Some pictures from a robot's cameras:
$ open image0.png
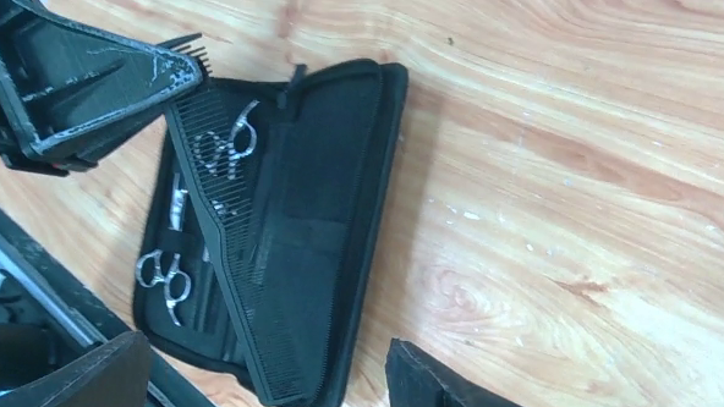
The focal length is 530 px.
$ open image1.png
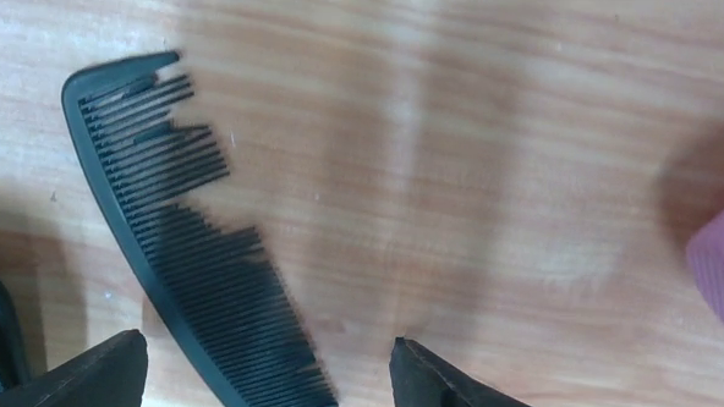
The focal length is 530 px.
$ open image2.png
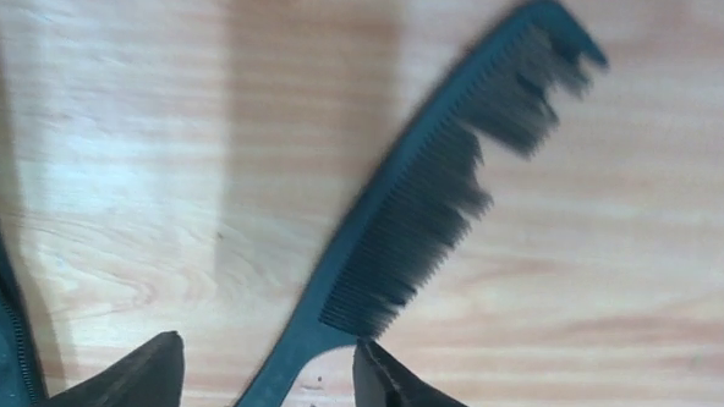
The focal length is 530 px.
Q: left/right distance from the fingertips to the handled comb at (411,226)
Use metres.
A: right by 0.044
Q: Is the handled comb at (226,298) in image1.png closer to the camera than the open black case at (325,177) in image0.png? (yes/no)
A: yes
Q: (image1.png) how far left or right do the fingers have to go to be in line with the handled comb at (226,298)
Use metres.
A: left by 0.011
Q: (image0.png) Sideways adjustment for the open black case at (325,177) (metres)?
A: right by 0.030
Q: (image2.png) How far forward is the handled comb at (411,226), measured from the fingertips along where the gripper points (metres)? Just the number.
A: 0.036
